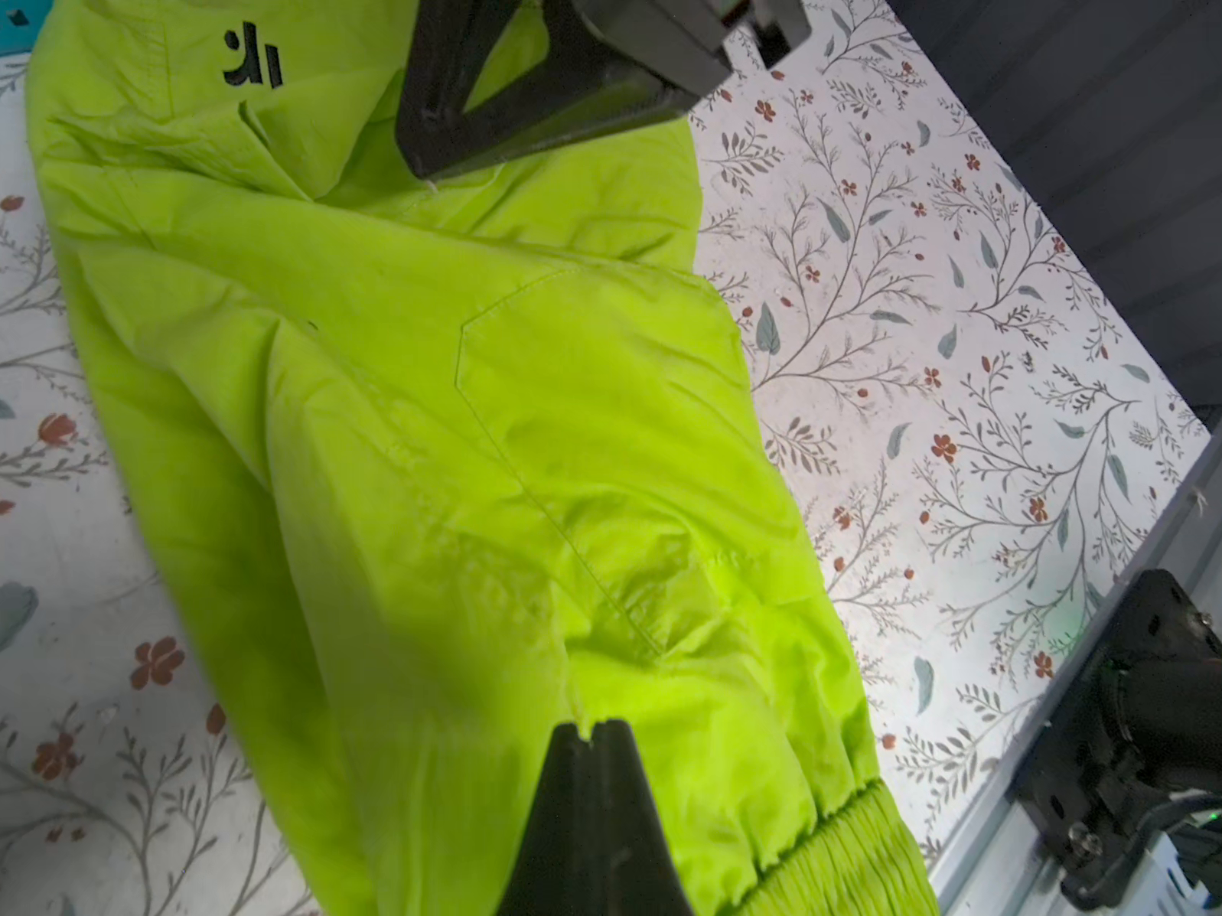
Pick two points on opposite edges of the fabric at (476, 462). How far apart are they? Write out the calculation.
Actual size ≈ 24.7 cm
Edges: (158, 565), (747, 376)
Apparent size = √((747 − 158)² + (565 − 376)²) = 619 px
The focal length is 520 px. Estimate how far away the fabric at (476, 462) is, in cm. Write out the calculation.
Distance = focal length × actual size / apparent size = 520 × 24.7 / 619 = 20.7 cm
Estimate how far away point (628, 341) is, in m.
0.214
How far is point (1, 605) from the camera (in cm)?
17.8
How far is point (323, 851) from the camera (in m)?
0.174
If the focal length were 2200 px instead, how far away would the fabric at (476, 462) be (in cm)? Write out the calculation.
Distance = focal length × actual size / apparent size = 2200 × 24.7 / 619 = 87.8 cm
